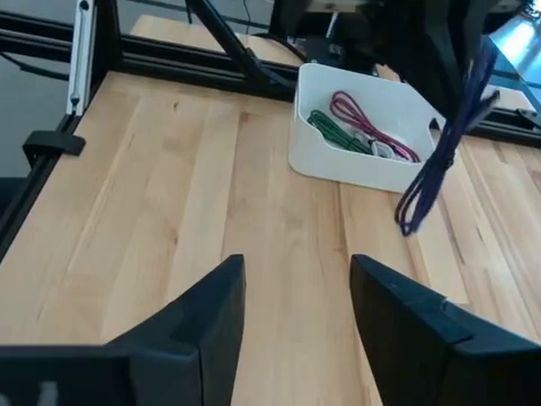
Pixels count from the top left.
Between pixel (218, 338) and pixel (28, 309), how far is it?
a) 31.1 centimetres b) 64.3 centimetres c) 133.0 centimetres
a) 31.1 centimetres
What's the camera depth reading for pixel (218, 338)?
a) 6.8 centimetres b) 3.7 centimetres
a) 6.8 centimetres
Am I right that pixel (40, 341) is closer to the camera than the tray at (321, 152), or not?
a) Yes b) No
a) Yes
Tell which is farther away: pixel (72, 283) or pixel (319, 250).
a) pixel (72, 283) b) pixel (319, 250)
b) pixel (319, 250)
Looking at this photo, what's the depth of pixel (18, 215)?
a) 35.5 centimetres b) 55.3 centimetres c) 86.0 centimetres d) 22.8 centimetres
a) 35.5 centimetres
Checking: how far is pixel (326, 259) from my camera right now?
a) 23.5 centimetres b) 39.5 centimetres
b) 39.5 centimetres
